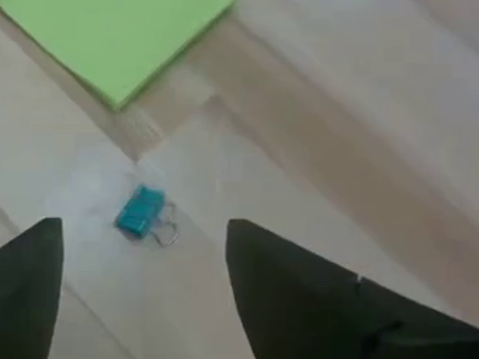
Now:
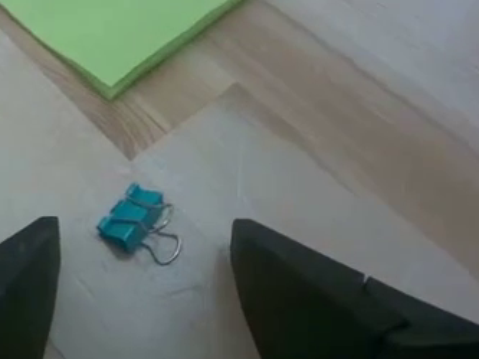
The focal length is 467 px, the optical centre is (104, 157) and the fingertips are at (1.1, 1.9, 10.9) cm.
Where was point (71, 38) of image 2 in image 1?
[82, 57]
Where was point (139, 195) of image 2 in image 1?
[146, 195]
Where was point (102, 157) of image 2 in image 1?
[111, 160]
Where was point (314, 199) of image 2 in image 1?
[275, 193]
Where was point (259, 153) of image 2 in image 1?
[233, 156]
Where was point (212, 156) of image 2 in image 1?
[197, 159]
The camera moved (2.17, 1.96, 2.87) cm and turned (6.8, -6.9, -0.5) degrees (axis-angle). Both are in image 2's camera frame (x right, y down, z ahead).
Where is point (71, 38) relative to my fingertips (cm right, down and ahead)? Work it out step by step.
In image 1: (82, 57)
Lens distortion: small
Without the rotation = (82, 57) rotated by (-6.8, 6.9, 0.5) degrees = (139, 114)
Parallax in y = 114 - 38 = 76 px
Pixels from centre = 114 - 157 = -43 px
Depth = (focal length * move down - pixels from centre * move ahead) / parallax = (467 * 1.96 - (-43) * 2.87) / 76 = (915.32 - (-123.41)) / 76 = 1038.73 / 76 = 13.7 cm
Right of the camera = (x - centre x) * depth / focal length = (71 - 104) * 13.7 / 467 = -1.0 cm
Down from the camera = (y - centre y) * depth / focal length = (38 - 157) * 13.7 / 467 = -3.5 cm
Offset = (right, down, depth) - fingertips = (-1.0, -3.5, 13.7) - (1.1, 1.9, 10.9) = (-2.1, -5.4, 2.8) cm
Would the fingertips close on that exact spot? no
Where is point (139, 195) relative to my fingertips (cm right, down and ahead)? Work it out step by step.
In image 1: (146, 195)
Lens distortion: small
Without the rotation = (146, 195) rotated by (-6.8, 6.9, 0.5) degrees = (204, 254)
Parallax in x = 204 - 139 = 65 px
Pixels from centre = 204 - 104 = 100 px
Depth = (focal length * move right - pixels from centre * move ahead) / parallax = (467 * 2.17 - 100 * 2.87) / 65 = (1013.39 - 287) / 65 = 726.39 / 65 = 11.2 cm
Right of the camera = (x - centre x) * depth / focal length = (139 - 104) * 11.2 / 467 = 0.8 cm
Down from the camera = (y - centre y) * depth / focal length = (195 - 157) * 11.2 / 467 = 0.9 cm
Offset = (right, down, depth) - fingertips = (0.8, 0.9, 11.2) - (1.1, 1.9, 10.9) = (-0.3, -1.0, 0.3) cm
Would the fingertips close on that exact spot? yes
